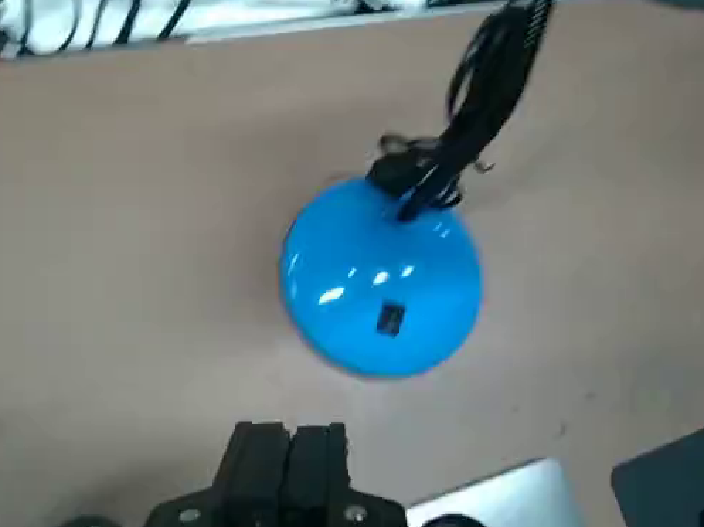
<question>Judging from the image, how far is the spot at (513, 329) from the spot at (453, 197)? I need it in centimeters.</question>
<answer>Approx. 10.5 centimetres.</answer>
<question>Can you tell how far the spot at (503, 421) is from the camera? I need it in centimeters.</question>
<answer>Approx. 37.2 centimetres.</answer>
<question>Which would the camera see as farther away: the spot at (567, 210) or the spot at (453, 197)?</question>
<answer>The spot at (567, 210).</answer>
<question>Work out how far the spot at (567, 210) is from the spot at (278, 238). I need it in centimeters.</question>
<answer>Approx. 22.8 centimetres.</answer>
<question>If you stretched a string from the spot at (677, 119) straight to the spot at (648, 367), how long would it be? I need it in centimeters.</question>
<answer>Approx. 22.6 centimetres.</answer>
